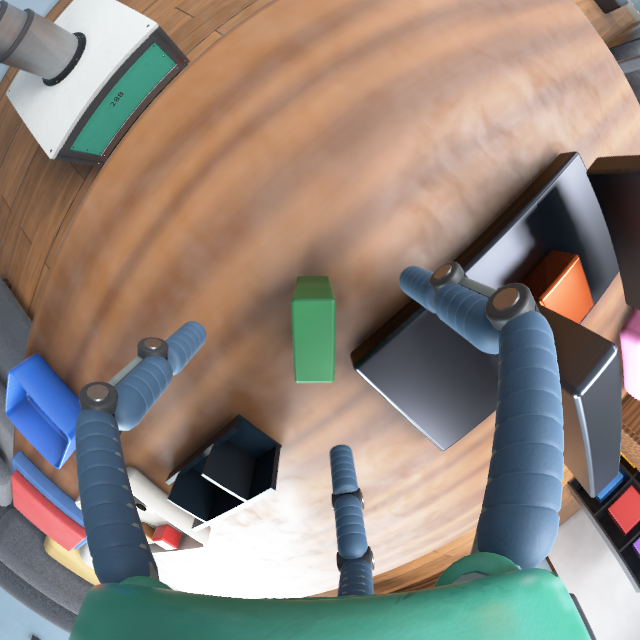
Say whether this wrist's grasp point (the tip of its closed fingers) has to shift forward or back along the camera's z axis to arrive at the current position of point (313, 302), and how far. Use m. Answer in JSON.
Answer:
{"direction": "back", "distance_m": 0.025}

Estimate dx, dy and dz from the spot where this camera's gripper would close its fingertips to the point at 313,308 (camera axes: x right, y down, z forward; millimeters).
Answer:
(0, -31, -24)

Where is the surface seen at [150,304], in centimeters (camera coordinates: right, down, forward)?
(-13.2, -1.2, 19.9)

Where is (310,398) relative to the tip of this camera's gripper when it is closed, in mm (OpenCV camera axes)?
(-5, 38, 64)

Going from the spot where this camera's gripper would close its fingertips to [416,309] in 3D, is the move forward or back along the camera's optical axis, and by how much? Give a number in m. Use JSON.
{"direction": "forward", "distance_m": 0.019}

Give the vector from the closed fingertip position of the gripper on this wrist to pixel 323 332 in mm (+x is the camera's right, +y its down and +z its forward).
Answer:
(4, -19, -20)

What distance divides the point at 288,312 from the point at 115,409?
14.0cm

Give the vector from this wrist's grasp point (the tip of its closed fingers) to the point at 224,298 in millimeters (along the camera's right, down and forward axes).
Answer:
(-66, -41, 34)

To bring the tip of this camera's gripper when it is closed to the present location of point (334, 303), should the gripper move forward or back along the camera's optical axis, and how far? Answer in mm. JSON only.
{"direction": "back", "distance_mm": 24}

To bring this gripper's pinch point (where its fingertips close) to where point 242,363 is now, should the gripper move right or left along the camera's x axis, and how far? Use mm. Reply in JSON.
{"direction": "left", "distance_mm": 57}

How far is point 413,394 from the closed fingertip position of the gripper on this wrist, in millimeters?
86

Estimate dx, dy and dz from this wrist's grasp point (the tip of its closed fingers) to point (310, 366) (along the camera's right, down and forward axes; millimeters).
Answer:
(-2, -1, -13)

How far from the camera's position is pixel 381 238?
188mm

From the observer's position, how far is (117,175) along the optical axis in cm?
16.4

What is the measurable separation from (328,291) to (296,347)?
3.4 centimetres

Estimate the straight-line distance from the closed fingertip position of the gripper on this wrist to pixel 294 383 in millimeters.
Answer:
66

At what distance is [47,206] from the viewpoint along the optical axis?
0.794 metres

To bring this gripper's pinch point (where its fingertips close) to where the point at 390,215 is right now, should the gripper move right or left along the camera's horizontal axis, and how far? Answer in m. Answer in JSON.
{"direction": "right", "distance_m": 0.050}

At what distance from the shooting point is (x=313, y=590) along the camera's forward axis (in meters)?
0.395
